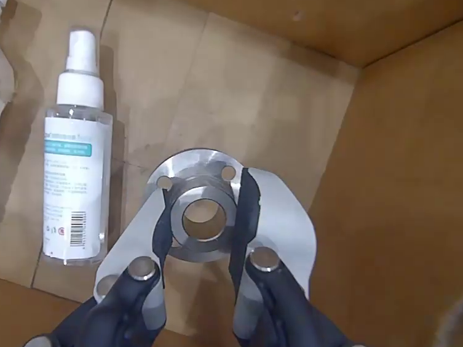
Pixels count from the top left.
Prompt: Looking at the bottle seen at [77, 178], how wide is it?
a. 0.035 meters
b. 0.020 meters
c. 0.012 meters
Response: a

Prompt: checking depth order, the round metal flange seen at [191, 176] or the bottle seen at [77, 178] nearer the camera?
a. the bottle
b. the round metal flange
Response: b

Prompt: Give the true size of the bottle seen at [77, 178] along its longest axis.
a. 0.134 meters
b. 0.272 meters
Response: a

